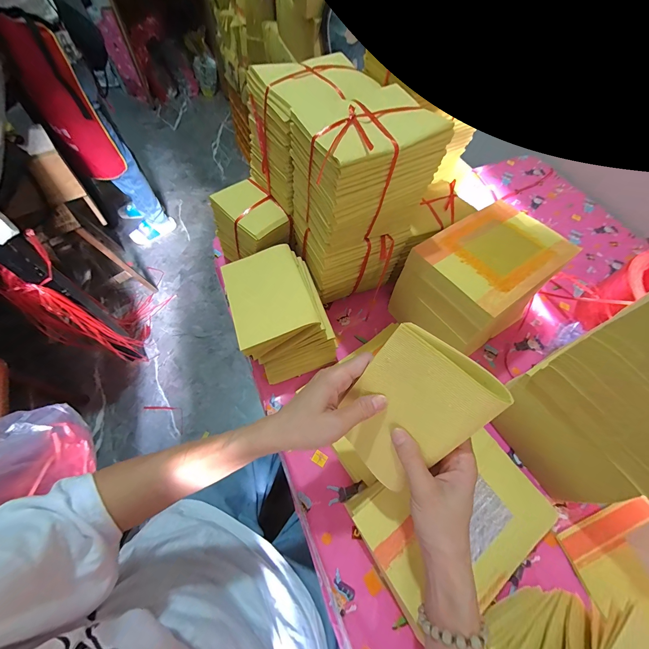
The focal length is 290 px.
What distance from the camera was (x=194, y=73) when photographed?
6.658 feet

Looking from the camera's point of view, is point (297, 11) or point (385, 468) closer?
point (385, 468)

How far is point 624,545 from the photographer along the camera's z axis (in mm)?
397

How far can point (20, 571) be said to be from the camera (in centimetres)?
21.0

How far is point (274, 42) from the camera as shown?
123.0 cm

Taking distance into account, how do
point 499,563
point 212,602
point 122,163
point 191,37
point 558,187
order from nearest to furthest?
point 499,563 → point 212,602 → point 558,187 → point 122,163 → point 191,37

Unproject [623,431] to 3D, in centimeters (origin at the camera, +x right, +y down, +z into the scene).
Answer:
(31.5, 11.2, 30.4)

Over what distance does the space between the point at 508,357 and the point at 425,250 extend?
0.912 feet

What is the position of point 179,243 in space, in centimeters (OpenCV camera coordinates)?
(-78.9, -44.3, 156.7)

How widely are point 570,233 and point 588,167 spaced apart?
19.68 inches

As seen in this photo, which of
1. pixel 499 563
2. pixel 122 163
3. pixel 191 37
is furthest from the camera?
pixel 191 37

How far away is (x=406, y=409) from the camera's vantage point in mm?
276

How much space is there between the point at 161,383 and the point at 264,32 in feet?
4.988

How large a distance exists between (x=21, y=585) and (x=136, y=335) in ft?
4.223

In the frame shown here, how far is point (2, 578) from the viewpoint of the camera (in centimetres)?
19.9

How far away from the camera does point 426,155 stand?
357 mm

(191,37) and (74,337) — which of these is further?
(191,37)

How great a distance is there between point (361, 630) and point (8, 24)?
1.531 metres

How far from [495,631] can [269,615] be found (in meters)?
0.312

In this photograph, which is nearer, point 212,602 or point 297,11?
point 212,602

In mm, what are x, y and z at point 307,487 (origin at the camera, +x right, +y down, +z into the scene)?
(-24, 234, 415)

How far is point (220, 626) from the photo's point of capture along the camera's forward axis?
0.368 metres

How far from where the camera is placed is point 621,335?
28.0 centimetres
